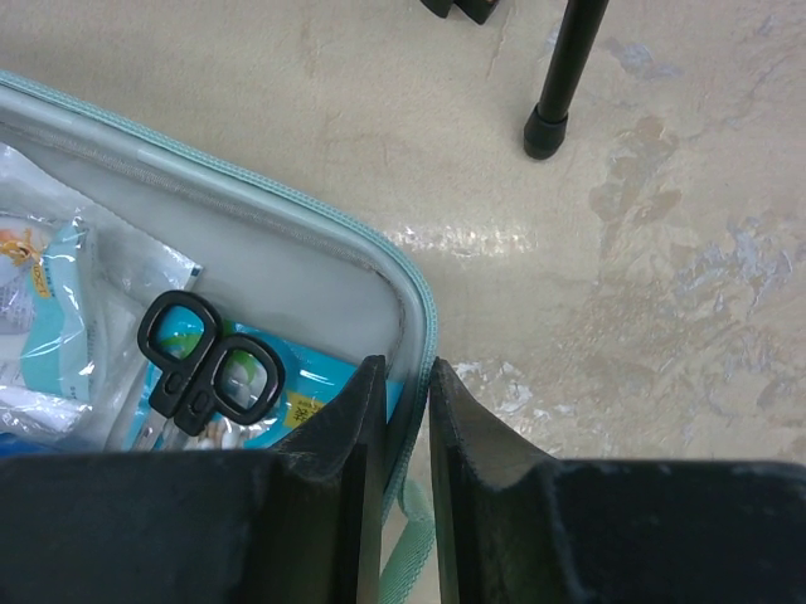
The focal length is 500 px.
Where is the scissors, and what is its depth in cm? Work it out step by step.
Position in the image: (189, 395)
Endpoints: (161, 370), (283, 376)
Size in the image = √((283 − 161)² + (376 − 370)²) = 122 px
True size ≈ 4.7 cm
Distance = focal length × true size ÷ size in the image = 500 × 4.7 ÷ 122 = 19.3 cm
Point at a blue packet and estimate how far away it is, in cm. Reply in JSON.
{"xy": [317, 376], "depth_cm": 19.3}
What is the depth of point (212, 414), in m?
0.19
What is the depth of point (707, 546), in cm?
3.0
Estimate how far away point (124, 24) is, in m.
0.21
